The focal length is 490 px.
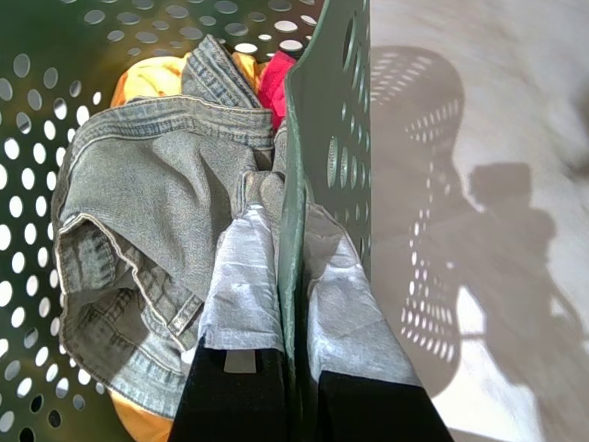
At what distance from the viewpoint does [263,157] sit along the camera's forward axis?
302 mm

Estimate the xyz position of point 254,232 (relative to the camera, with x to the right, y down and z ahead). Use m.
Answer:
(-0.010, 0.003, 0.116)

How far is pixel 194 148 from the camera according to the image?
0.938 feet

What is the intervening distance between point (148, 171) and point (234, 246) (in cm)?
18.1

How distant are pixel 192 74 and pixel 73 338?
0.590 feet

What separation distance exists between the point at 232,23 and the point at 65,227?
16.0 cm

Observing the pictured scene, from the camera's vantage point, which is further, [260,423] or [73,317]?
[73,317]

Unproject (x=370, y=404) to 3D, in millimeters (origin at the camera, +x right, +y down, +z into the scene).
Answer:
(12, 29, 76)

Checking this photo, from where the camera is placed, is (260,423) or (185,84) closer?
(260,423)

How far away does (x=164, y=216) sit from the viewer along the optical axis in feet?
0.89

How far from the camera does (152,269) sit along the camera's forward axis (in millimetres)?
274

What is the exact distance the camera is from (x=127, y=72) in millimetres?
327

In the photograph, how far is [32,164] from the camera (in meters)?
0.25

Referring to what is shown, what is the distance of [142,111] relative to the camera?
0.27 metres

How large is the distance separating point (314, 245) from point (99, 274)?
20.2cm

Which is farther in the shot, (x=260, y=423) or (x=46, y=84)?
(x=46, y=84)

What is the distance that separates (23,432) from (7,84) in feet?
0.62

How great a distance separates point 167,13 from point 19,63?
0.09m

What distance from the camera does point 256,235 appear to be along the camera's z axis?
11.5cm

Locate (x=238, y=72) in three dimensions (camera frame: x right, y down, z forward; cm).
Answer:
(-3.6, -9.4, 31.1)

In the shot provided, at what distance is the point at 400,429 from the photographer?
0.240ft
